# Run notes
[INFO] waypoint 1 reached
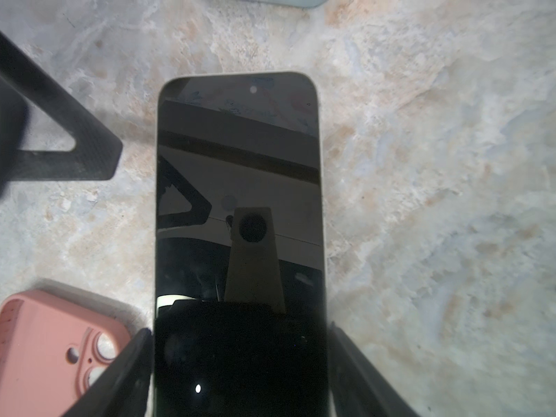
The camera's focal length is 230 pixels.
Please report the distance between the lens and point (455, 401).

116 mm

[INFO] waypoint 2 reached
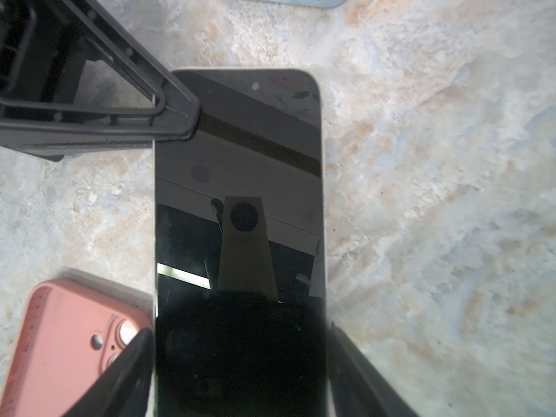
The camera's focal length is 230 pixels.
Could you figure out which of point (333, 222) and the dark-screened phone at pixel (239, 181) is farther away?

point (333, 222)

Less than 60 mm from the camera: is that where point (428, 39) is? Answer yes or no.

no

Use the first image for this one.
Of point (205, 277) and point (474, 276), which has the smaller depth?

point (205, 277)

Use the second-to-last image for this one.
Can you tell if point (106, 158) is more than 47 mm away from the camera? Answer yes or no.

yes

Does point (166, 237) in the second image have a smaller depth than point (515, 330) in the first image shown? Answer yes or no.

yes

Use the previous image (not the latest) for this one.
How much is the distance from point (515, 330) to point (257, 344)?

113 mm

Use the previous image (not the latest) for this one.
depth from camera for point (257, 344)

91 mm

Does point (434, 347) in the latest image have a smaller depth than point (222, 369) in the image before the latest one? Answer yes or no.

no

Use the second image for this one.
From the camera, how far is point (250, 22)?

131 mm

